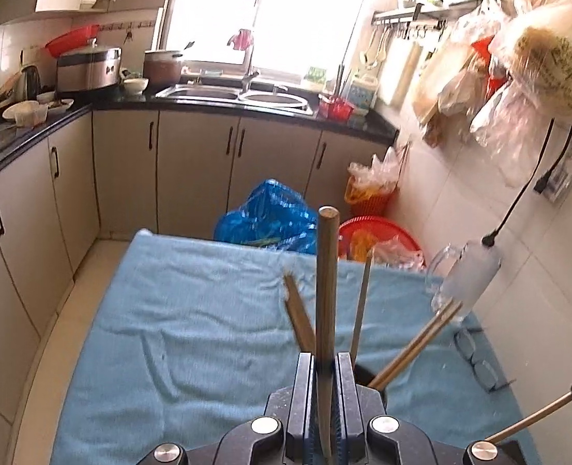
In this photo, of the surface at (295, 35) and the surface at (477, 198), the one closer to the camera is the surface at (477, 198).
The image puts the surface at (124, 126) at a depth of one hundred twenty-eight centimetres.
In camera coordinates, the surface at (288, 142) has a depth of one hundred thirty-nine centimetres.
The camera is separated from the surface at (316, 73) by one hundred seventy-one centimetres.
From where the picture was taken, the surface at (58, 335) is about one hundred six centimetres away.
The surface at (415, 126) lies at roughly one hundred twenty centimetres from the camera.
